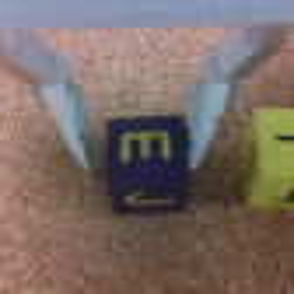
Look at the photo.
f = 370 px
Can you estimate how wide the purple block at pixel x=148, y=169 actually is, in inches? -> Around 1.3 in, I'd say.
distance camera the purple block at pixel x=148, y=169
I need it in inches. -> About 6.0 in.
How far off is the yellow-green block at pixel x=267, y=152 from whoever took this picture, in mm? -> Its depth is about 152 mm.
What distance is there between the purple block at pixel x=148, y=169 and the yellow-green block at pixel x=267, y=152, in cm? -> Roughly 4.9 cm in a straight line.
